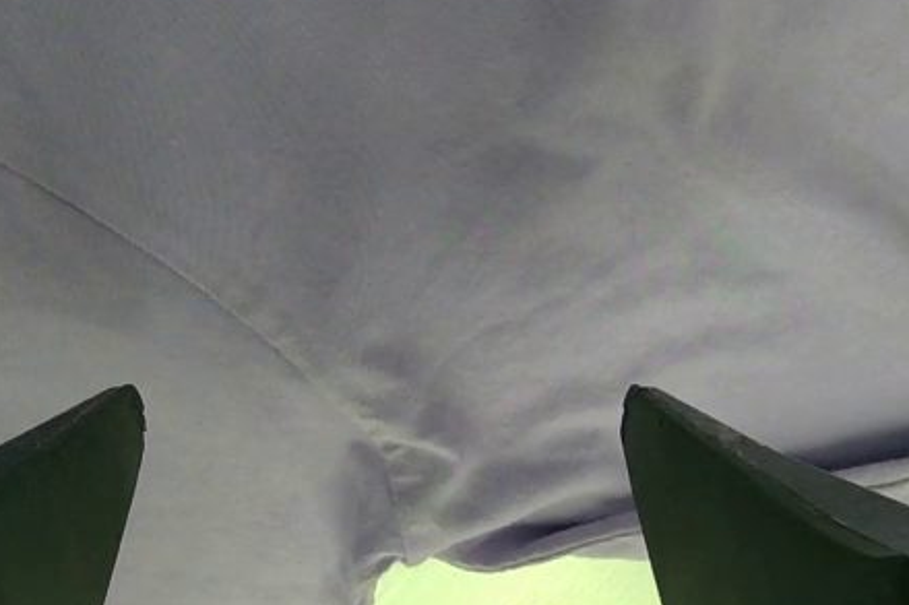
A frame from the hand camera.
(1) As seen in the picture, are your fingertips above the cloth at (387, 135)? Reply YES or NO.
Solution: NO
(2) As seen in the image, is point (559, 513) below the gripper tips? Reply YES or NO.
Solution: YES
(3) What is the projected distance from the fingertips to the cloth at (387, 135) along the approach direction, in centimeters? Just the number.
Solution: 4.1
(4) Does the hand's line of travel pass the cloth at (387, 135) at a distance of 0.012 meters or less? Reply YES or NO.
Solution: NO
